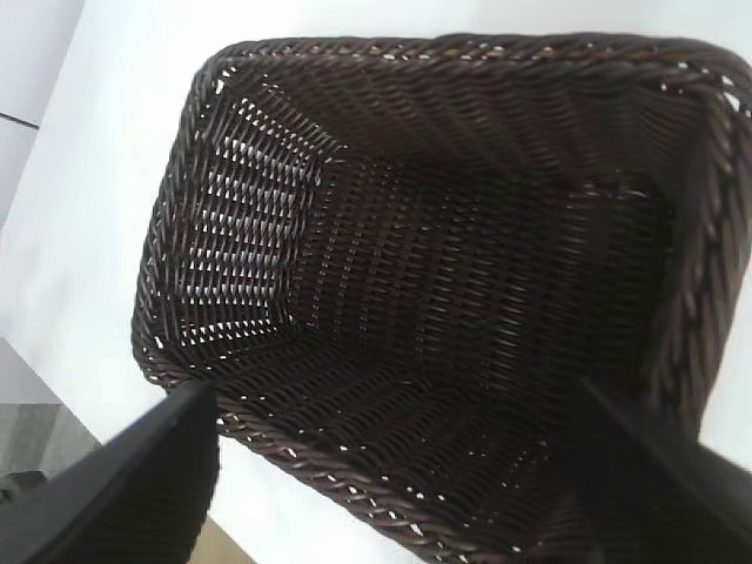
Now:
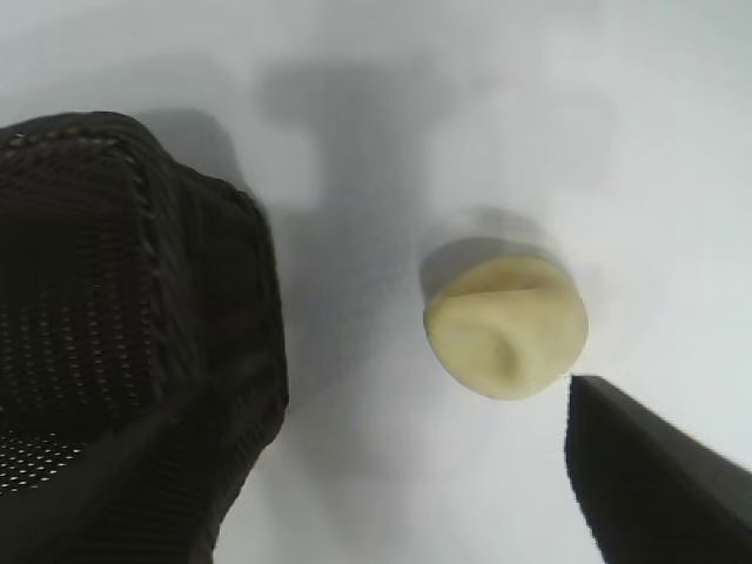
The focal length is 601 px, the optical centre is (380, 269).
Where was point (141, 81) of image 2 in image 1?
hidden
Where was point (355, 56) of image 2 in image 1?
out of view
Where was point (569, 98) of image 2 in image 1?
out of view
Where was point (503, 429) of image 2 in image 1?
out of view
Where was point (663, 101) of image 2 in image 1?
out of view
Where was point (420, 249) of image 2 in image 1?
out of view
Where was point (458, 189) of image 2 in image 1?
out of view
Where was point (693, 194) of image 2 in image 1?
out of view
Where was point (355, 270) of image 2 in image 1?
out of view
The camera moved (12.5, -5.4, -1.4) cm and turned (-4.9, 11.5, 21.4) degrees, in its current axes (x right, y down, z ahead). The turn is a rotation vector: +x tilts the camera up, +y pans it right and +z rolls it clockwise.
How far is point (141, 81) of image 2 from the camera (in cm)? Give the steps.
Match in image 1: hidden, so can't triangulate
Estimated depth ≈ 33.0 cm
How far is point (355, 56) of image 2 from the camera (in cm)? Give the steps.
Match in image 1: out of view, so can't triangulate
Estimated depth ≈ 28.2 cm
